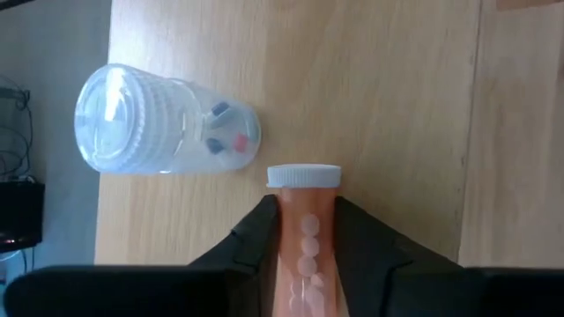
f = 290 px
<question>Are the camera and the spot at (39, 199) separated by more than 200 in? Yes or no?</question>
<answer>no</answer>
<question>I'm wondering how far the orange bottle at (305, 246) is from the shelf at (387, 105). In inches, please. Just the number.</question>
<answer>2.3</answer>
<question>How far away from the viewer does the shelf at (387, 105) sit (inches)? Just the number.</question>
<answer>4.1</answer>
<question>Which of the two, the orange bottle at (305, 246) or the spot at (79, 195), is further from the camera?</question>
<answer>spot at (79, 195)</answer>
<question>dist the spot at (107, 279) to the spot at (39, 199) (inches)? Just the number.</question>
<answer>108.7</answer>
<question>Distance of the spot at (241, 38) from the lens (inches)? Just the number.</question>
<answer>5.2</answer>
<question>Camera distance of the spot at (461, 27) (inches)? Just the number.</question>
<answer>3.7</answer>
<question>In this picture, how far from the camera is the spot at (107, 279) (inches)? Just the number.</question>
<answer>1.3</answer>
